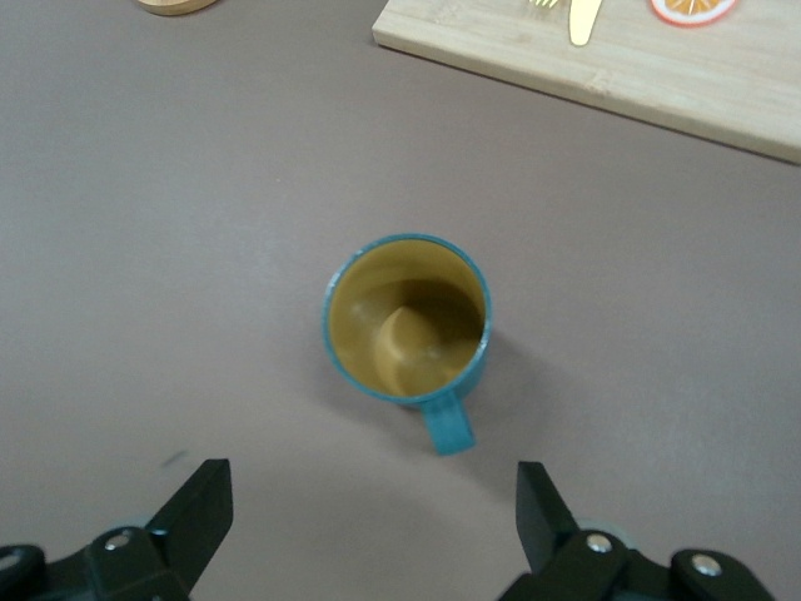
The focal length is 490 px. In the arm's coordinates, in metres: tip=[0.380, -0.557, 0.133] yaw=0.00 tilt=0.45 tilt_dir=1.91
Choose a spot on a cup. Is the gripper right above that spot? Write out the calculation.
Cup: at (407, 307)
Where the gripper would land: (427, 480)
Gap right in the image ≈ -0.009 m
Gap up in the image ≈ 0.111 m
Image right, in the arm's axes = (cos(yaw), sin(yaw)) = (cos(0.00), sin(0.00)) = (1.000, 0.000)
Image up, in the arm's axes = (-sin(yaw), cos(yaw)) = (0.000, 1.000)
Move = gap right × image right + gap up × image up = -0.009 × (1.000, 0.000) + 0.111 × (0.000, 1.000) = (-0.009, 0.111) m
New position = tip + move = (0.380, -0.557) + (-0.009, 0.111) = (0.371, -0.446) m
Distance to move = √((-0.009)² + 0.111²) = 0.111 m
Lined up (within 0.02 m)? 0.111 ≥ 0.02, so no
